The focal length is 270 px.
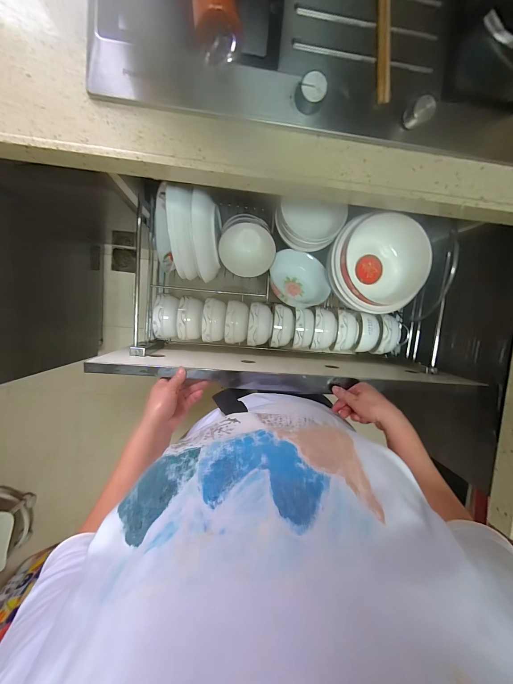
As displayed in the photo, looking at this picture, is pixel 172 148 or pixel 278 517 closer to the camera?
pixel 278 517

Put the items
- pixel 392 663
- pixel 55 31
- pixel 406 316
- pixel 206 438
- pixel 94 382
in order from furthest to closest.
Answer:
pixel 94 382 > pixel 406 316 > pixel 55 31 > pixel 206 438 > pixel 392 663

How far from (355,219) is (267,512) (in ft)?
1.985

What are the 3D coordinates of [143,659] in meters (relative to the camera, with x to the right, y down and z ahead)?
(-0.060, 0.167, 0.143)

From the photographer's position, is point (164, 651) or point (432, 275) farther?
point (432, 275)

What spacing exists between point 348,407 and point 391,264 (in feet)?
1.242

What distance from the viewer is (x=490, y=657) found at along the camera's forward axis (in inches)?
5.30

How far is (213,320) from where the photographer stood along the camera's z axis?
63.3 cm

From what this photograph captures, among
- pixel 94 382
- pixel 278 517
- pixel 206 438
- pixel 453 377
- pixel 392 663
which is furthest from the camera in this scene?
pixel 94 382

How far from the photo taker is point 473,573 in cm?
16.9

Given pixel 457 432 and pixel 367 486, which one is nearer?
pixel 367 486

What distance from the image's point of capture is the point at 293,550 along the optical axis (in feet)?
0.567

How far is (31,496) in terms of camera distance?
118.7 cm

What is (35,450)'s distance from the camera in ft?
3.944

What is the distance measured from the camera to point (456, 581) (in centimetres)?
16.3

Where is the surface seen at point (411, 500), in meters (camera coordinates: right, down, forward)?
(0.125, 0.127, 0.219)

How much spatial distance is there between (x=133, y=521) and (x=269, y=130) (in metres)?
0.502

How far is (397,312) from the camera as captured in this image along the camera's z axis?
764 millimetres

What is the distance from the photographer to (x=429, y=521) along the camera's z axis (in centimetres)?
20.9

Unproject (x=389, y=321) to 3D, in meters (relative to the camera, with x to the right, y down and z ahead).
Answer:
(0.326, -0.051, 0.666)

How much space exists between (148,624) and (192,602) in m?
0.027

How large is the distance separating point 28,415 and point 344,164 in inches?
56.75

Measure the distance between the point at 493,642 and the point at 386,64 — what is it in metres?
0.611
